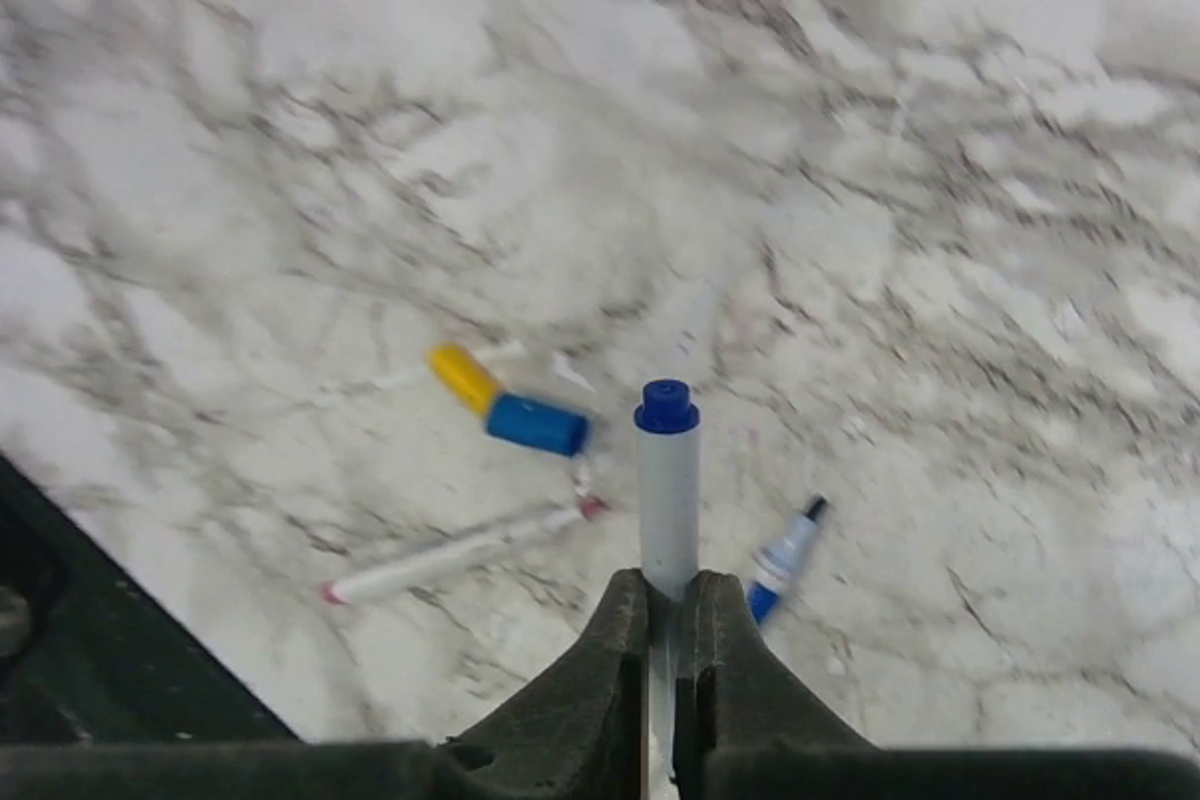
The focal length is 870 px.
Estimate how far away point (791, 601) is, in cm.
27.0
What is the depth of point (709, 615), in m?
0.118
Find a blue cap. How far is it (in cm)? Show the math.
Pixel: (528, 422)
Endpoints: (490, 412), (586, 438)
Size in pixels = √((586 - 490)² + (438 - 412)²) = 99 px
True size ≈ 3.3 cm
Depth = focal length · true size / size in pixels = 870 · 3.3 / 99 = 29.0 cm
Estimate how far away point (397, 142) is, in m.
0.309
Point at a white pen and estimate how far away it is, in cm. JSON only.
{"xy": [486, 542], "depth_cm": 28.9}
